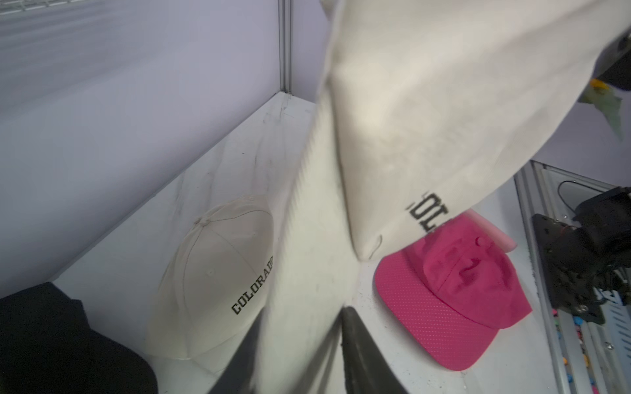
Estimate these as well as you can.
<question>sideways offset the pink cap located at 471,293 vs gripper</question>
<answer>23.8 centimetres to the right.</answer>
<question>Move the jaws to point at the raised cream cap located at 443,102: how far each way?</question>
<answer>4.3 centimetres to the right and 8.1 centimetres up.</answer>
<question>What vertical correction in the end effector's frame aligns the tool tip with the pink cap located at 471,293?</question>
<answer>18.1 centimetres down.</answer>
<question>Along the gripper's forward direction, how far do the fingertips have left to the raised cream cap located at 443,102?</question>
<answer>1.4 centimetres.</answer>
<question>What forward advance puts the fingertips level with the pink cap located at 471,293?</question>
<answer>16.6 centimetres.</answer>
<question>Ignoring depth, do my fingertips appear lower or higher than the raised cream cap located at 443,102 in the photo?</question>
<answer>Lower.</answer>
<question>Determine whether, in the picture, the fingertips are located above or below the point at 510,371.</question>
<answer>Above.</answer>
